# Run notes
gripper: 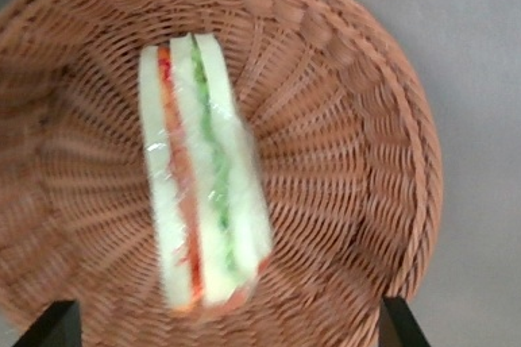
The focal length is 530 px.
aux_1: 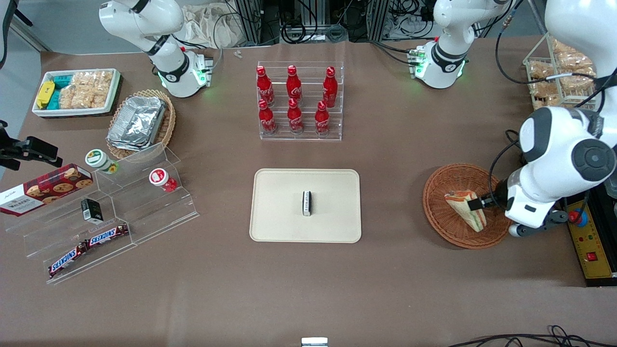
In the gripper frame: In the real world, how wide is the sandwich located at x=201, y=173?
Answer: Something like 56 mm.
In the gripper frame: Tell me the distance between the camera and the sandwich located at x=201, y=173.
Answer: Maybe 261 mm.
